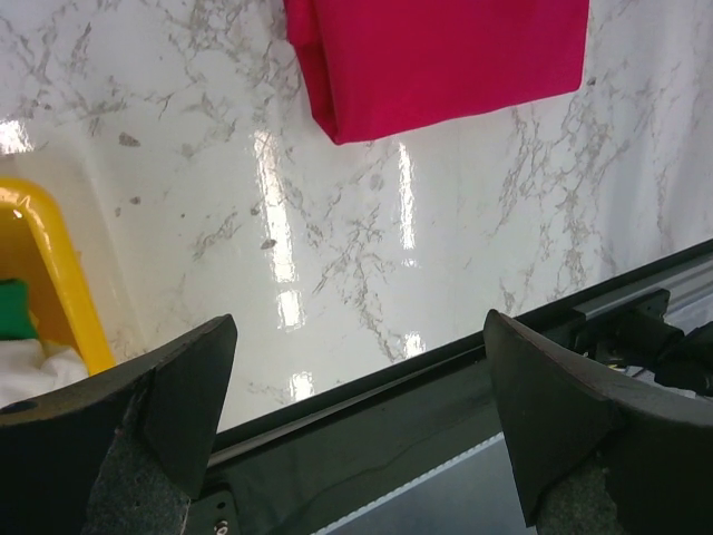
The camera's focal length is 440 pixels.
<question>Determine whether the spot at (443, 168) or the spot at (41, 101) is closer to the camera.</question>
<answer>The spot at (41, 101)</answer>
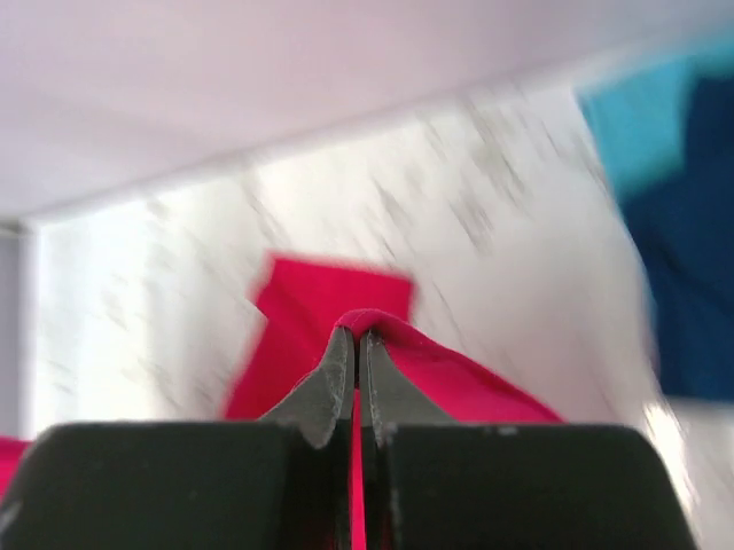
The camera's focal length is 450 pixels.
<question>Determine whether the spot at (400, 264) or the spot at (209, 89) is closer to the camera.</question>
<answer>The spot at (209, 89)</answer>
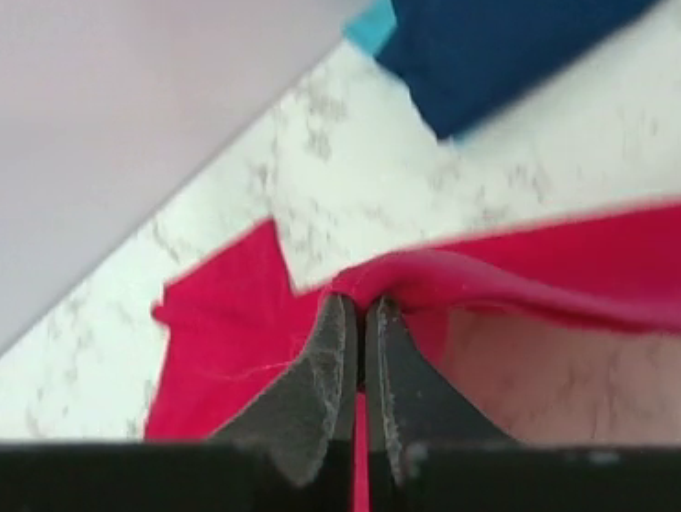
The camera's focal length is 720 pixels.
<question>Determine whether the spot at (285, 127) or the spot at (491, 344) is closer to the camera.</question>
<answer>The spot at (491, 344)</answer>
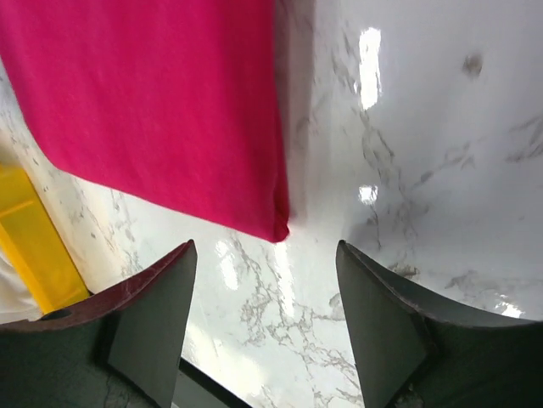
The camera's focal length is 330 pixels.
<question>Determine whether the spot at (196, 48) or the spot at (61, 46) is closer to the camera.</question>
<answer>The spot at (196, 48)</answer>
